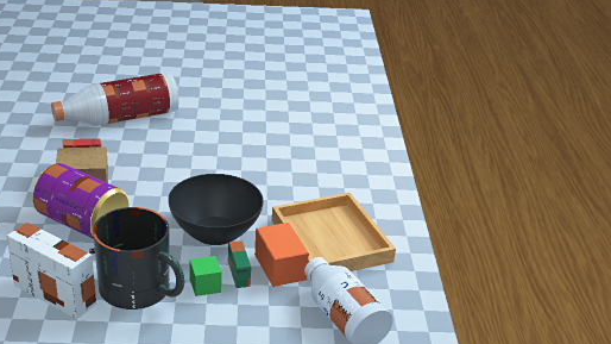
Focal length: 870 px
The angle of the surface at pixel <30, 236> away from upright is 90°.
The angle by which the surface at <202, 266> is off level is 0°.
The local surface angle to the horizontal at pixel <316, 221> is 0°.
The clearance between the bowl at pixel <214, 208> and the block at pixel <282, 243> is 1.1 cm.
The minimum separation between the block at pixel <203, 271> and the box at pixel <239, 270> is 2.0 cm.
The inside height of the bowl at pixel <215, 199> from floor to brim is 5.0 cm.
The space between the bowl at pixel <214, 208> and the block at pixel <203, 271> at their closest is 3.5 cm.
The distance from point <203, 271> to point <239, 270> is 4.5 cm.
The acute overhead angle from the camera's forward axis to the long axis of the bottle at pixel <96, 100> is 60°.
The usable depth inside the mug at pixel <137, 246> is 8.2 cm.
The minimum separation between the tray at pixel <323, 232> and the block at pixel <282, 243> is 0.5 cm.
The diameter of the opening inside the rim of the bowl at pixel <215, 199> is 12.2 cm.
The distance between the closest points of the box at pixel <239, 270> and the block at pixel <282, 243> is 2.0 cm.
